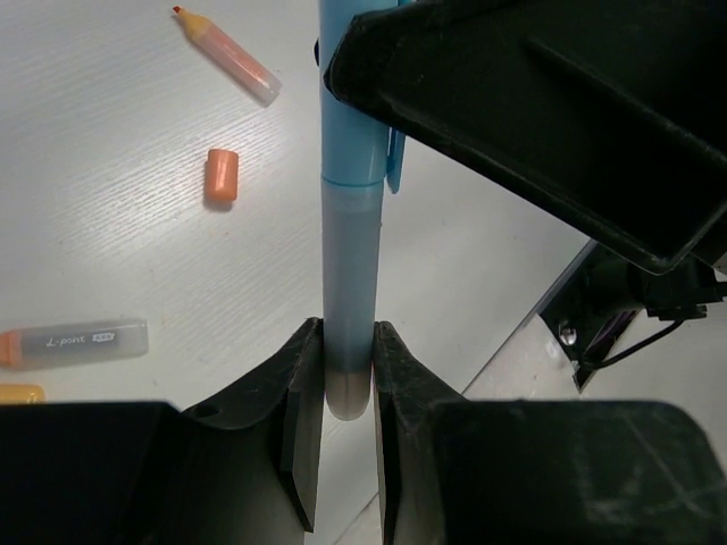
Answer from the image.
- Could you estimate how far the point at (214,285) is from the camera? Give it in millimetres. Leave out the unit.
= 344
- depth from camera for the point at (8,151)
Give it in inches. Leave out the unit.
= 11.6
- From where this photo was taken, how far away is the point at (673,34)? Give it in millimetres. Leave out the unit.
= 77
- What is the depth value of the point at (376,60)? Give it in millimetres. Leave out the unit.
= 78
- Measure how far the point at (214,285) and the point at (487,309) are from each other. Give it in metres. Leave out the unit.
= 0.277
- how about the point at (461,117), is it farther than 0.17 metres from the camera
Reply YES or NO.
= NO
